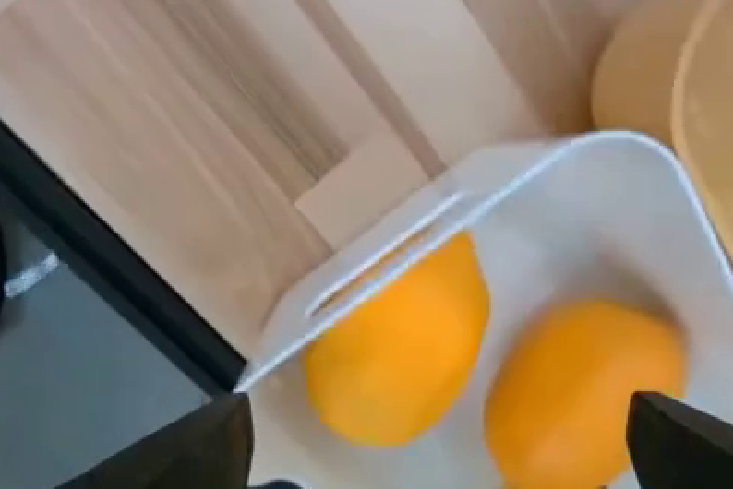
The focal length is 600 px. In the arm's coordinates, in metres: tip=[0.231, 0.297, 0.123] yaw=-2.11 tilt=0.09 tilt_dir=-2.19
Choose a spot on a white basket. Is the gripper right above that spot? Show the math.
White basket: pixel (628, 187)
Where the gripper would land: (398, 292)
Offset right in the picture ~ 0.067 m
Offset up in the picture ~ 0.030 m
Picture right, in the arm's axes = (cos(yaw), sin(yaw)) = (cos(-2.11), sin(-2.11)) = (-0.513, -0.858)
Picture up, in the arm's axes = (-sin(yaw), cos(yaw)) = (0.858, -0.513)
Move = offset right * picture right + offset up * picture up = 0.067 * (-0.513, -0.858) + 0.030 * (0.858, -0.513) = (-0.009, -0.073) m
New position = tip + move = (0.231, 0.297) + (-0.009, -0.073) = (0.222, 0.224) m
Length of the move = sqrt((-0.009)**2 + (-0.073)**2) = 0.074 m
Lined up (within 0.02 m)? 0.074 >= 0.02, so no
